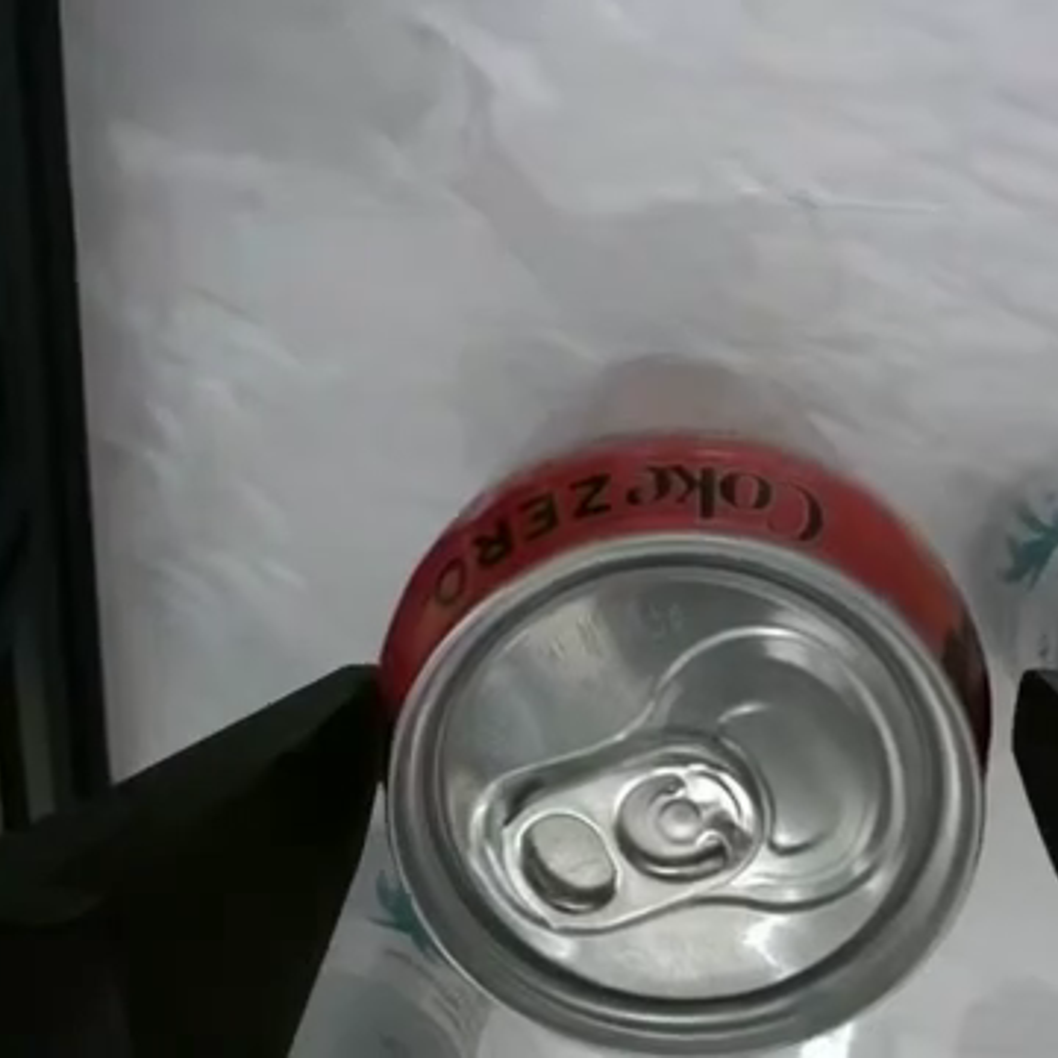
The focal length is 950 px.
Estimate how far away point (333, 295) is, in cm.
20.1
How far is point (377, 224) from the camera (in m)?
0.196
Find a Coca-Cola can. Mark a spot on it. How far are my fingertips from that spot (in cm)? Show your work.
Where the fingertips would meet: at (696, 704), depth ~ 11.0 cm
Coca-Cola can: at (689, 665), depth ~ 9.0 cm
Forward = object depth - fingertip depth = 9.0 - 11.0 = -2.0 cm
Right of the fingertips ~ -0.2 cm
Down from the fingertips ~ -0.7 cm
Straight-line distance = sqrt(forward**2 + right**2 + down**2) = sqrt((-2.0)**2 + (-0.2)**2 + (-0.7)**2) = 2.1 cm
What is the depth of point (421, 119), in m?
0.189
